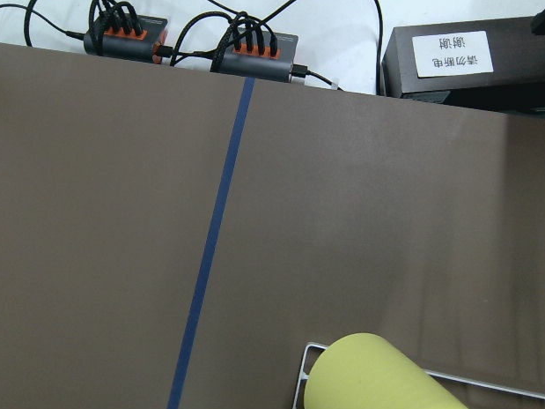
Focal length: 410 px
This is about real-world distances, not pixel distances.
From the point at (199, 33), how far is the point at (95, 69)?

168 millimetres

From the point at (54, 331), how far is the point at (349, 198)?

297 millimetres

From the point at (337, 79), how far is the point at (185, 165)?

236 millimetres

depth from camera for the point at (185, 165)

398 millimetres

